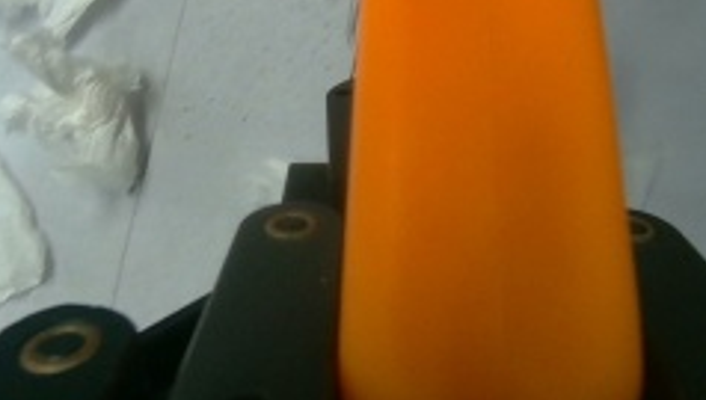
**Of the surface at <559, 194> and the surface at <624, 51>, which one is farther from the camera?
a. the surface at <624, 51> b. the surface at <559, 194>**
a

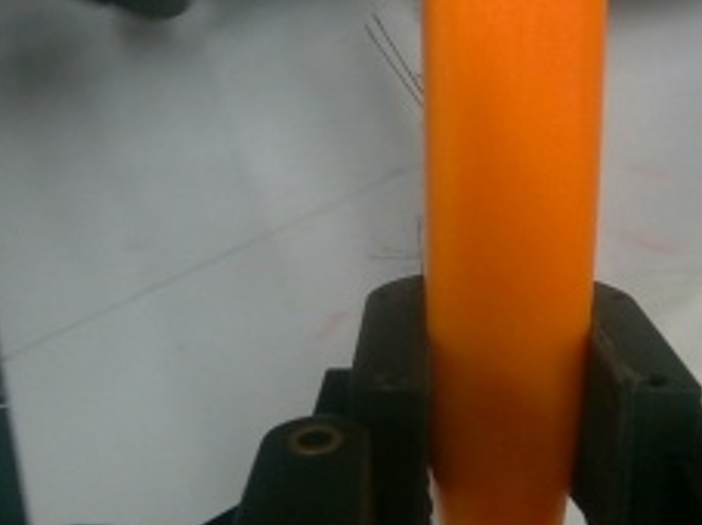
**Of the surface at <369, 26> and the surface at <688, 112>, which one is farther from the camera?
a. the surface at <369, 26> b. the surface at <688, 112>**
a

